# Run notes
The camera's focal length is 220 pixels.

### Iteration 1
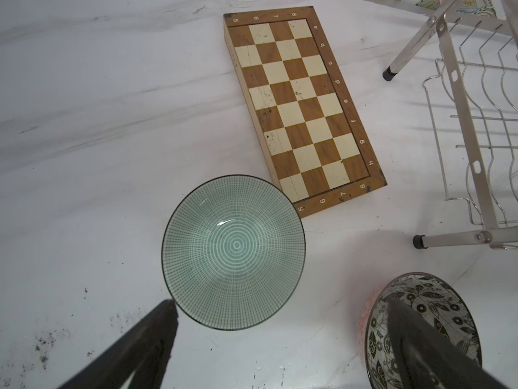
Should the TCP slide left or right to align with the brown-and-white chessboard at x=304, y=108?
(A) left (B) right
B

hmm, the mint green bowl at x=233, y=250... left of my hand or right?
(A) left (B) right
A

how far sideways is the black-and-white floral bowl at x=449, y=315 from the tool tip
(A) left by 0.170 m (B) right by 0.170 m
B

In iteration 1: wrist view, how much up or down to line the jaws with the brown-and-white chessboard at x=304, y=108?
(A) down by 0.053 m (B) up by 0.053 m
B


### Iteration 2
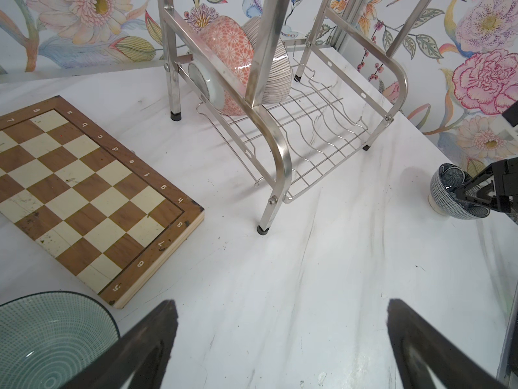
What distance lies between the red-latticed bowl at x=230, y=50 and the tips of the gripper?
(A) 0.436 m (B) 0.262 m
B

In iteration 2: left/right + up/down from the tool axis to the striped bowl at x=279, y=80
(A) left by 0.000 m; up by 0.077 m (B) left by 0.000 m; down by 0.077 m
A

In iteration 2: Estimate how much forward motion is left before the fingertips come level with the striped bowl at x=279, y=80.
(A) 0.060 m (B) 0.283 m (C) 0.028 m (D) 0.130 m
B

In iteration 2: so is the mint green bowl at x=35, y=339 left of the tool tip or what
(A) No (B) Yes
B

